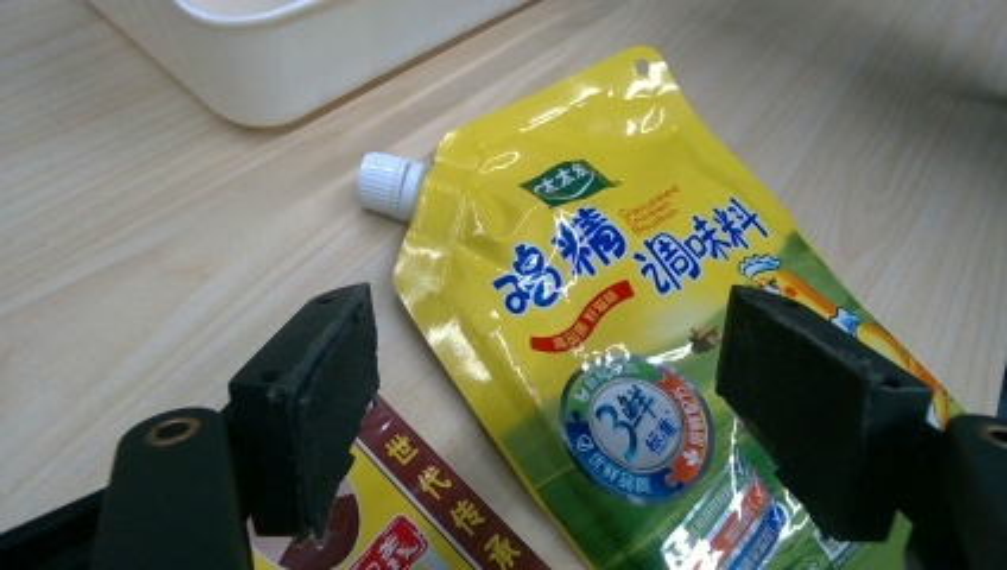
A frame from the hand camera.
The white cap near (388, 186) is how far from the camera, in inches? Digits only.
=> 6.7
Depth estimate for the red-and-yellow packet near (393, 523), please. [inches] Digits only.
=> 4.5
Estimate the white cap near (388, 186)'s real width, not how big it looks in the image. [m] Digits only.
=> 0.020
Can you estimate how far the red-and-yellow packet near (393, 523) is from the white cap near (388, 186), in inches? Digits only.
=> 4.1
